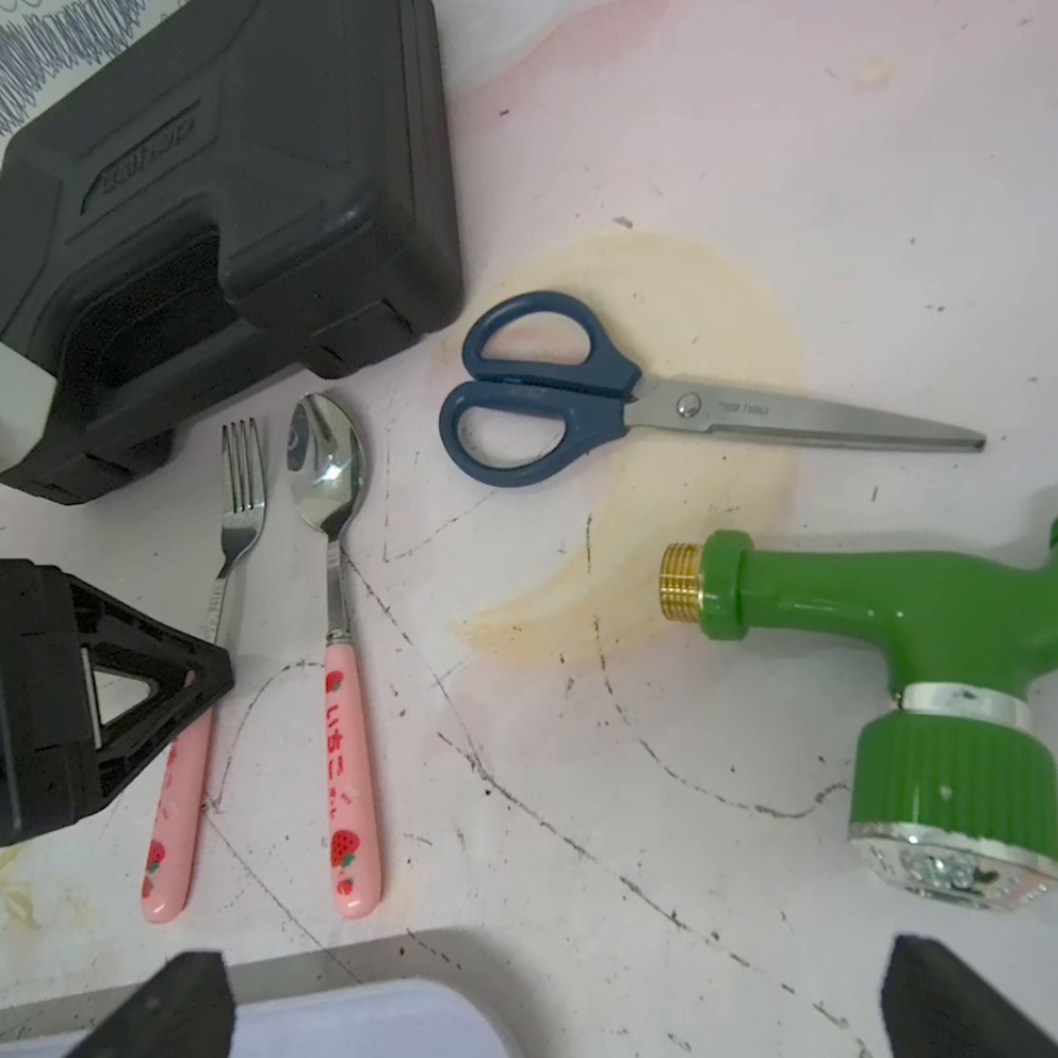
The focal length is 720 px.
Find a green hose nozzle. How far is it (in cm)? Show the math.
Pixel: (974, 627)
Opposite edges: (910, 552), (932, 897)
Size in pixels = √((932 − 910)² + (897 − 552)²) = 346 px
Real size ≈ 7.0 cm
Distance = focal length × real size / size in pixels = 720 × 7.0 / 346 = 14.6 cm
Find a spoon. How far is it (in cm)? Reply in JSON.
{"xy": [327, 453], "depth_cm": 27.1}
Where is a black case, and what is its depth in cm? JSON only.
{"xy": [221, 218], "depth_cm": 26.0}
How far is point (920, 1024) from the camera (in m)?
0.087
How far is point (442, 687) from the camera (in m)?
0.235
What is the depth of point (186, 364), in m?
0.281
